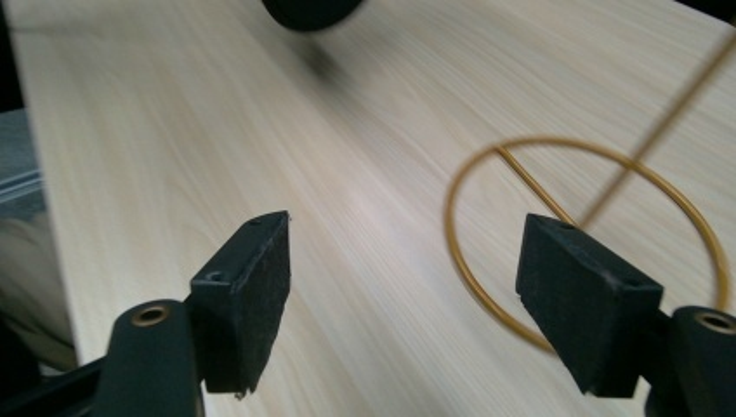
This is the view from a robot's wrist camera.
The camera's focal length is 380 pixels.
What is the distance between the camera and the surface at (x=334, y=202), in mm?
241mm
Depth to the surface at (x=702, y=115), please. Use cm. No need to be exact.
30cm
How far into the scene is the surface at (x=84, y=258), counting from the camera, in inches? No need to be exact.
8in
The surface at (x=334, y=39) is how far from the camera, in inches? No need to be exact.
14in
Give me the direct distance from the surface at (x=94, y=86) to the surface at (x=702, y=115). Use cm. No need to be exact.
49cm
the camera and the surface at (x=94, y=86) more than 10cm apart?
Yes
